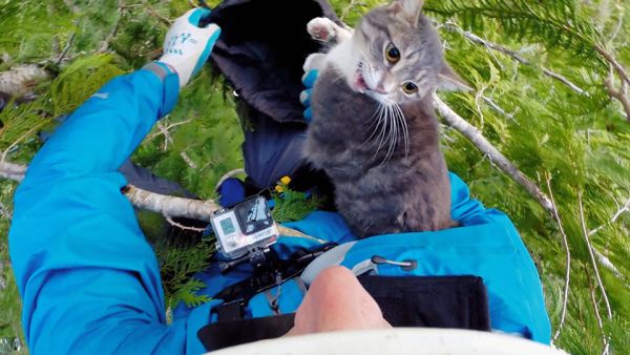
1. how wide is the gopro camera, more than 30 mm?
Yes.
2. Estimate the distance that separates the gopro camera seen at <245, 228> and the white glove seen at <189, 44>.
Roughly 299 mm in a straight line.
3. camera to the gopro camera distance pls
809 mm or so.
